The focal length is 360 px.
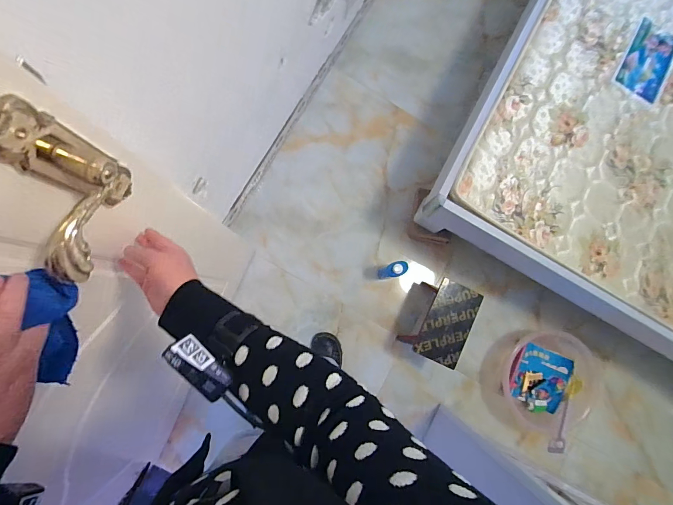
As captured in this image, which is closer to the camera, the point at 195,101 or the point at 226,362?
the point at 226,362

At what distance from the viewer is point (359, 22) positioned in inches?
55.83

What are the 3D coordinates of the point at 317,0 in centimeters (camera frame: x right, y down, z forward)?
(-4.6, -67.3, 100.1)

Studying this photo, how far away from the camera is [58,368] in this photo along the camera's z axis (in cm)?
39.0

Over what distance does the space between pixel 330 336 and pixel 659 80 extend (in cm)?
133.3

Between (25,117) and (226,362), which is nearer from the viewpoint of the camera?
(25,117)

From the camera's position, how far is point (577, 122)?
3.403 ft

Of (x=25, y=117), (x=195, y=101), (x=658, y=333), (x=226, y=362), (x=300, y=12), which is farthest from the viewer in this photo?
(x=658, y=333)

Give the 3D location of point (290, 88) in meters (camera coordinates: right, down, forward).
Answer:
(-0.140, -0.514, 1.167)

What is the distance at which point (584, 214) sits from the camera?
3.365 ft

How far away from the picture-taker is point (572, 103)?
3.452 feet

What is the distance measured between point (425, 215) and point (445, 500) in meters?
0.976

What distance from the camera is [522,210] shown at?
0.992 metres

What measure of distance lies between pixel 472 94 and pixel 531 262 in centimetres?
74.8

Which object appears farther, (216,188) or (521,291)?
(521,291)

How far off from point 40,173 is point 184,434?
1133 millimetres

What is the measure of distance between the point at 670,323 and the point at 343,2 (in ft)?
4.601

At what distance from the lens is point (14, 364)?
33.0 cm

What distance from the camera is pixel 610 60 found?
1061mm

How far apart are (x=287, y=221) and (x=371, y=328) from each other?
1.636 feet

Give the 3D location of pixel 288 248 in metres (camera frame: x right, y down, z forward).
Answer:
(-0.168, -0.012, 1.311)

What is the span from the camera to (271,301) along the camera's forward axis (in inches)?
51.22

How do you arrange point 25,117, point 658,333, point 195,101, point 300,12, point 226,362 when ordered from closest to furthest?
point 25,117 < point 226,362 < point 195,101 < point 300,12 < point 658,333
